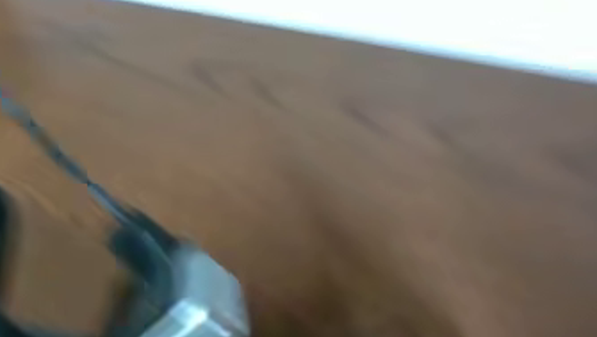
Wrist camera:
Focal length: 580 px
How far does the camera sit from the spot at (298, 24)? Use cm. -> That's 72cm.
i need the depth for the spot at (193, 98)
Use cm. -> That's 67cm.
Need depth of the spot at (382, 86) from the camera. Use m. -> Depth: 0.64m.
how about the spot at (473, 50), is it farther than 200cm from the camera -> No
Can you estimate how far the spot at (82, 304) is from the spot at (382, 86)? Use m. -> Estimated: 0.38m.
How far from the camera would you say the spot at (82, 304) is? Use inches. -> 20in.
